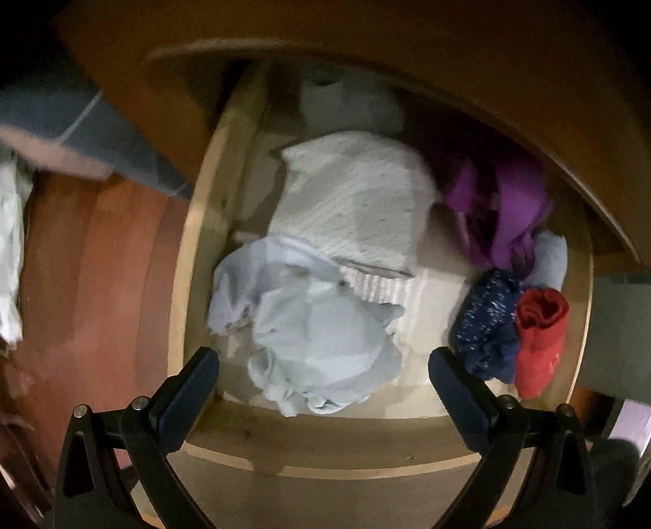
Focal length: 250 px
Checking: how far is point <411, 128> from point <138, 172>? Use a full sentence. Answer: The actual distance between point <411, 128> and point <138, 172> is close to 19.8cm.
Give me the depth of point <526, 183>. Use a full sentence. Answer: From the viewpoint of this photo, point <526, 183> is 12.6cm away.
Determine whether point <167, 150> or point <411, 128> is closer to the camera. Use a full sentence. Answer: Of point <167, 150> and point <411, 128>, the shallower in depth is point <167, 150>.
Estimate how far from the lens point <150, 255> is. Use a full sentence. Answer: In camera coordinates, point <150, 255> has a depth of 40.9cm.
What's the distance from my viewpoint to point <501, 200>? Use a full sentence. Answer: The camera sees point <501, 200> at a depth of 12.5cm.
Check: point <197, 107> nearer than 6cm to camera? Answer: no
What's the depth to point <138, 172>? Use a full sentence. Answer: The distance between the lens and point <138, 172> is 12.5cm.
